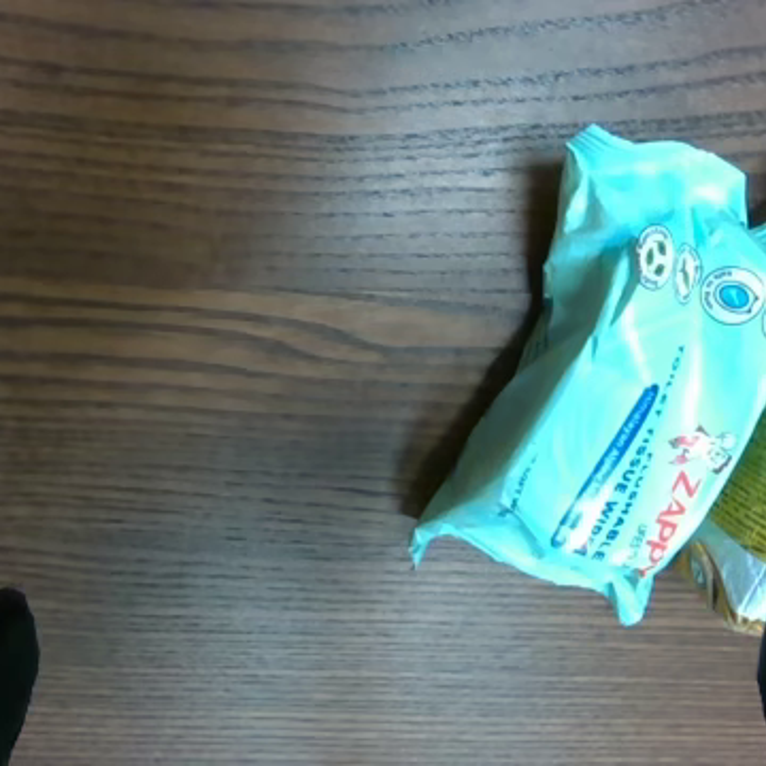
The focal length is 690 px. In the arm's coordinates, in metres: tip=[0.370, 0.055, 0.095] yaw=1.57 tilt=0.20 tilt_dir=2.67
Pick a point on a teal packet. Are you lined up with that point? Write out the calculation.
Teal packet: at (684, 294)
Going straight down, the gripper lands at: (348, 403)
Offset right in the image: about 0.076 m
Offset up in the image: about 0.036 m
Image right, in the arm's axes = (cos(yaw), sin(yaw)) = (cos(1.57), sin(1.57)) = (0.001, 1.000)
Image up, in the arm's axes = (-sin(yaw), cos(yaw)) = (-1.000, 0.001)
Move = offset right * image right + offset up * image up = 0.076 * (0.001, 1.000) + 0.036 * (-1.000, 0.001) = (-0.036, 0.076) m
Goal = tip + move = (0.370, 0.055) + (-0.036, 0.076) = (0.334, 0.131) m
Length of the move = sqrt((-0.036)^2 + 0.076^2) = 0.084 m
Lined up (within 0.02 m)? 0.084 >= 0.02, so no
